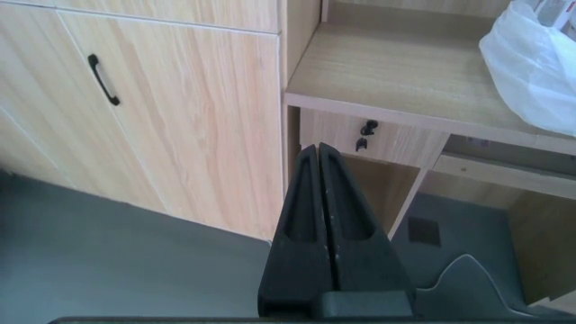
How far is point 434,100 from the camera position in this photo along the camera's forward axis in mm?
528

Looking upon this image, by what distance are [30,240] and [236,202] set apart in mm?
754

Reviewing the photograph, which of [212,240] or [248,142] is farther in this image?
[212,240]

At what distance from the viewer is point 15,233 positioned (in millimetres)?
1038

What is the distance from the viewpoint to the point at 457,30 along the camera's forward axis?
0.69 metres

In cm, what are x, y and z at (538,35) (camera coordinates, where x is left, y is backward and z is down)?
(-35.3, -43.4, -20.2)

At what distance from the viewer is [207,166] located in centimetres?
75.5

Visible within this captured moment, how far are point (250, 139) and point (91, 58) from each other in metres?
0.34

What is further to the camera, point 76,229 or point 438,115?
point 76,229

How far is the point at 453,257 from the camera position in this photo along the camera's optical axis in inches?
40.07

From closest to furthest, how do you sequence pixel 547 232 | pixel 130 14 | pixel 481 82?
pixel 130 14
pixel 481 82
pixel 547 232

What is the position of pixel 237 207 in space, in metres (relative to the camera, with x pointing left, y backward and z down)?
(0.151, -0.863, 0.091)

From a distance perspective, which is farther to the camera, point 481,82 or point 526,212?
point 526,212

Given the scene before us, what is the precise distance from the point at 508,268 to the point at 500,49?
0.80m

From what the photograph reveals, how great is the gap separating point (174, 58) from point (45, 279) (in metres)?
0.86

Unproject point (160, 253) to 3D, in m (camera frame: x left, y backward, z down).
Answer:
(0.426, -1.000, 0.255)

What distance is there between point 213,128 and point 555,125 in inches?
23.23

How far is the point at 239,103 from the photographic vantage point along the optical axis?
0.58m

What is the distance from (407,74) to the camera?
0.58 metres

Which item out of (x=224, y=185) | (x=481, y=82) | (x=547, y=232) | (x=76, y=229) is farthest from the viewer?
(x=76, y=229)

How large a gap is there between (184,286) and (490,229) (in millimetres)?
1052

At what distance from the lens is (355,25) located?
2.276 ft

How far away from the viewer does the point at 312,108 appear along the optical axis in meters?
0.55
